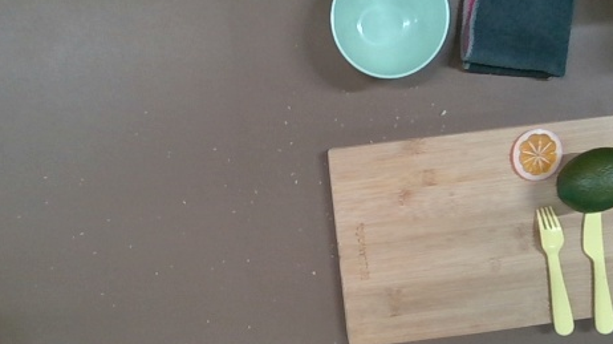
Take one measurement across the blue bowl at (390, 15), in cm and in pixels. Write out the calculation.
True span ≈ 11.9 cm
Opposite edges: (331, 16), (449, 16)
Span in the image = 449 - 331 = 118 px
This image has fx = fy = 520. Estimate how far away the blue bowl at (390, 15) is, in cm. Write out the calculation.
Depth = focal length × true span / span in the image = 520 × 11.9 / 118 = 52.4 cm
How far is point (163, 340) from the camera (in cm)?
62.1
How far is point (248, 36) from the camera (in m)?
0.568
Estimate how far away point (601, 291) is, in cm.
59.7
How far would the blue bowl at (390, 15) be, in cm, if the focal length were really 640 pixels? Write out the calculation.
Depth = focal length × true span / span in the image = 640 × 11.9 / 118 = 64.5 cm
